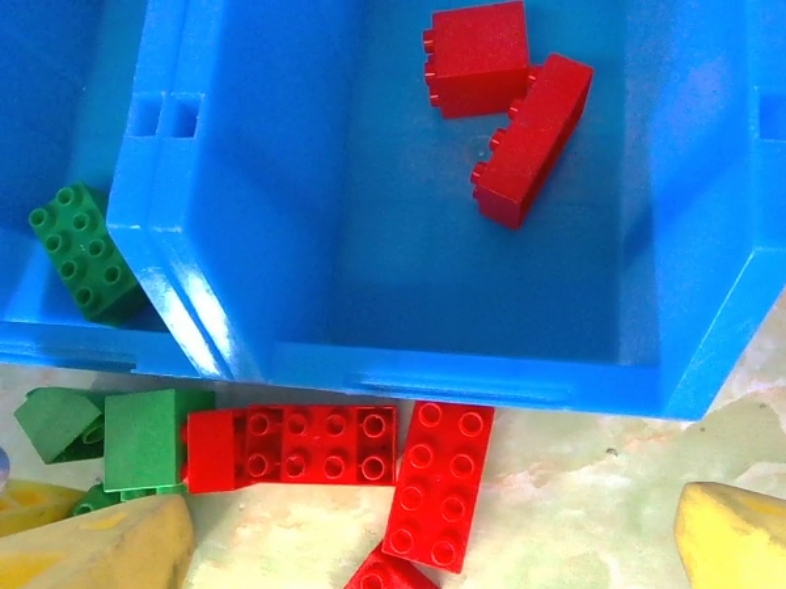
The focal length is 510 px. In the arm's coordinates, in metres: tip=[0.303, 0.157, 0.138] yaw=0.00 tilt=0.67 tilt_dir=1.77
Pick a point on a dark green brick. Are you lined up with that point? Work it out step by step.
Dark green brick: at (81, 249)
Going straight down, the gripper lands at: (475, 468)
Offset right in the image ≈ -0.176 m
Offset up in the image ≈ 0.099 m
Image right, in the arm's axes = (cos(yaw), sin(yaw)) = (cos(0.00), sin(0.00)) = (1.000, 0.000)
Image up, in the arm's axes = (-sin(yaw), cos(yaw)) = (0.000, 1.000)
Move = offset right * image right + offset up * image up = -0.176 * (1.000, 0.000) + 0.099 * (0.000, 1.000) = (-0.176, 0.099) m
Goal = tip + move = (0.303, 0.157) + (-0.176, 0.099) = (0.127, 0.256) m
Length of the move = sqrt((-0.176)^2 + 0.099^2) = 0.202 m
Lined up (within 0.02 m)? 0.202 >= 0.02, so no
